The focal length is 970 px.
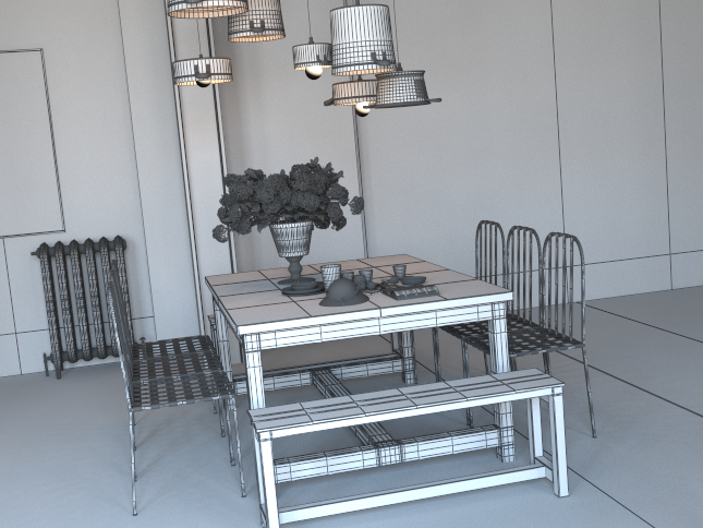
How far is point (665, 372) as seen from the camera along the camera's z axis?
570 cm

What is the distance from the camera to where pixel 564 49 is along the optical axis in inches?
314

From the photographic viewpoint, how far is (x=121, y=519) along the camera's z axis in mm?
4148

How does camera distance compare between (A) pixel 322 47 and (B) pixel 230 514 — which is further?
(A) pixel 322 47

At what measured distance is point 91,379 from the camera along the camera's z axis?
6.91m

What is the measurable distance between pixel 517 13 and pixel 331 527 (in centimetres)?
525

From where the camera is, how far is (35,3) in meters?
7.04

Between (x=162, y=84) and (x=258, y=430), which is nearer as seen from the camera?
(x=258, y=430)

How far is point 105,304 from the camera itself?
7365mm

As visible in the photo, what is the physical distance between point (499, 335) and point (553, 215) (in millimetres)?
3962

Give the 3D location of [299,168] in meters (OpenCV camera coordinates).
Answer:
(-0.28, -0.51, 5.20)

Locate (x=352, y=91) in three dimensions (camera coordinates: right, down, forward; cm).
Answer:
(1, -97, 542)

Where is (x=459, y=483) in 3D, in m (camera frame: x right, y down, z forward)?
(0.44, 0.90, 3.96)

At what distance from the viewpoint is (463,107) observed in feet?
25.7

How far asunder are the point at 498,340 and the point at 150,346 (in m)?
2.13

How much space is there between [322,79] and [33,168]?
7.31 feet

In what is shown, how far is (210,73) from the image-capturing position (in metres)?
5.27

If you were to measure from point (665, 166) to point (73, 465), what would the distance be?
18.4 ft

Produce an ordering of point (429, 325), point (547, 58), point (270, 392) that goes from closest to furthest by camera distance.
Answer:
point (429, 325)
point (270, 392)
point (547, 58)

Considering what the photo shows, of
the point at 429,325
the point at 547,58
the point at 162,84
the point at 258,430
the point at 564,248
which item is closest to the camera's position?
the point at 258,430

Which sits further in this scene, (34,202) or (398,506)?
(34,202)

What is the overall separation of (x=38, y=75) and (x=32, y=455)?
309 cm

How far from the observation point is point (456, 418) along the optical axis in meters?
5.17
